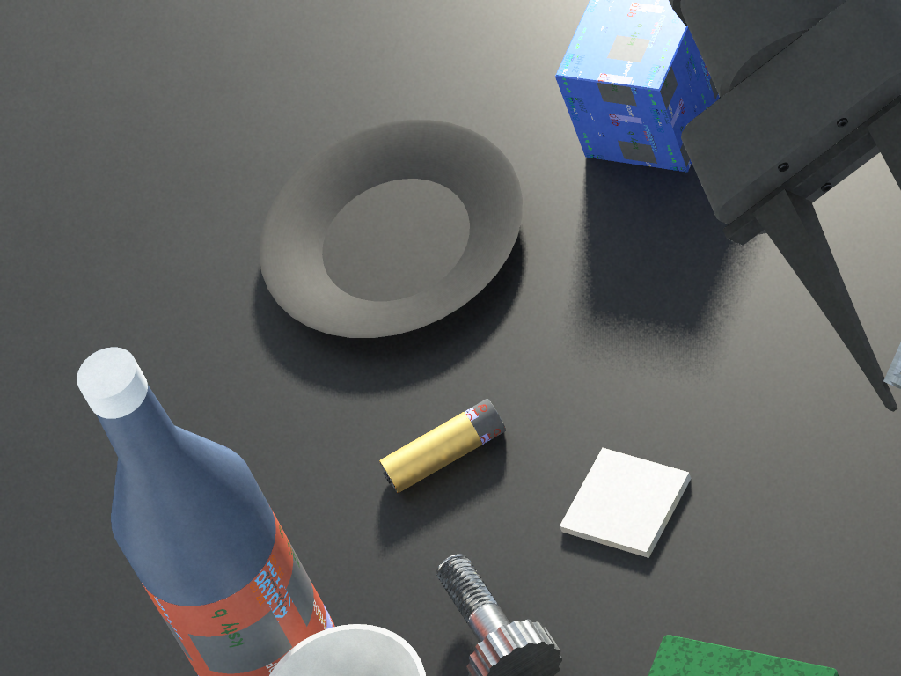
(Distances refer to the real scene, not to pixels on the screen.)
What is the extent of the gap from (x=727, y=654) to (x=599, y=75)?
37.3cm

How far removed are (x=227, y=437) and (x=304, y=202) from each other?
0.527 ft

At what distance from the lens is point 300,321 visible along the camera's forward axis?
84.22 inches

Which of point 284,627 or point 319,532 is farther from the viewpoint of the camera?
point 319,532

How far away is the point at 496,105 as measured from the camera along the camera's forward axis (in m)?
2.219

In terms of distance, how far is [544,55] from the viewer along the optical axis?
87.90 inches

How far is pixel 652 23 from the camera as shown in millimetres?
2122

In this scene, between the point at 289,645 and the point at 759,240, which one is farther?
the point at 759,240

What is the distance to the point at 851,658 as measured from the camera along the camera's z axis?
6.330 feet

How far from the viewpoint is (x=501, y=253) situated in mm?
2131

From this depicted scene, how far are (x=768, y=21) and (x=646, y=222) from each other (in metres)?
0.504

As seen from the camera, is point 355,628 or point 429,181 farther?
point 429,181

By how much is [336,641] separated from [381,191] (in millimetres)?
377

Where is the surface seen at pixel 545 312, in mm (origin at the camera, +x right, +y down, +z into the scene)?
(54, -15, 2117)

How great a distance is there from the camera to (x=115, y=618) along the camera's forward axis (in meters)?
2.070

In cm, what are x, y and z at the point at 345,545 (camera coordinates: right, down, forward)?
(-5.8, 11.5, 205.8)

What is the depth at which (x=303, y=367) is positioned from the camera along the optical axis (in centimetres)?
214.0
